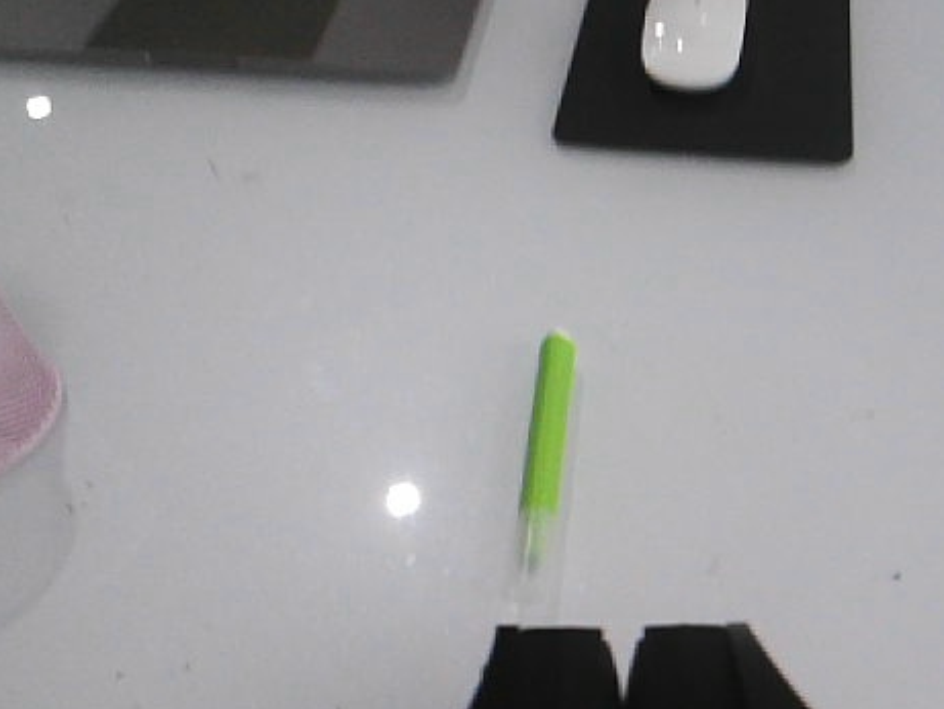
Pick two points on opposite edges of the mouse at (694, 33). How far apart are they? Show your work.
Real span ≈ 5.7 cm
Endpoints: (643, 28), (742, 39)
Apparent span = √((742 - 643)² + (39 - 28)²) = 100 px
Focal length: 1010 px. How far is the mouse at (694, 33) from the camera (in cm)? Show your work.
Depth = focal length × real span / apparent span = 1010 × 5.7 / 100 = 57.6 cm
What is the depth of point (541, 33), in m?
0.61
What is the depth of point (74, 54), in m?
0.58
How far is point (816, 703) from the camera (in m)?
0.36
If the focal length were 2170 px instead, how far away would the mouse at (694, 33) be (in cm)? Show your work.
Depth = focal length × real span / apparent span = 2170 × 5.7 / 100 = 123.7 cm
